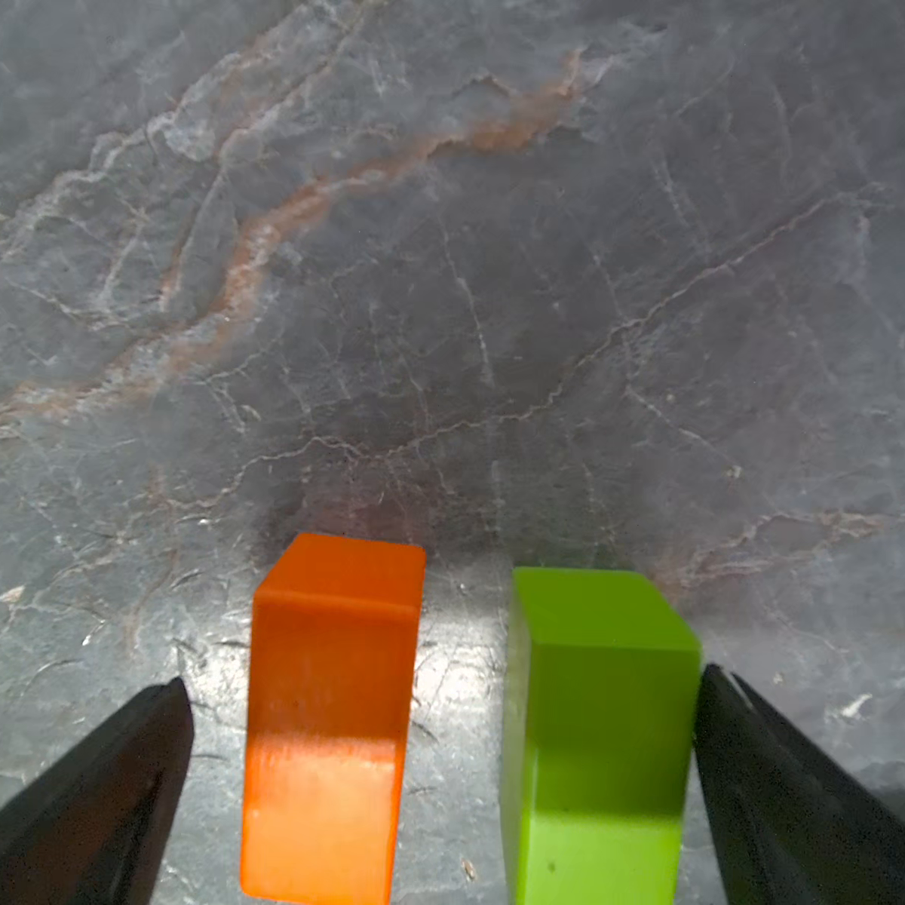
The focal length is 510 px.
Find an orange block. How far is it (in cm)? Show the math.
Pixel: (332, 691)
Endpoints: (248, 713), (408, 730)
Size in the image = sqrt((408 - 248)**2 + (730 - 713)**2) = 161 px
Actual size ~ 2.9 cm
Depth = focal length * actual size / size in the image = 510 * 2.9 / 161 = 9.2 cm
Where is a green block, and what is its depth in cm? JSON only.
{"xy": [599, 706], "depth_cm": 8.5}
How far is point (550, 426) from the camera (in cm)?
11.5
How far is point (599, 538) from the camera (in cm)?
11.8
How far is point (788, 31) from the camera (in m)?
0.10
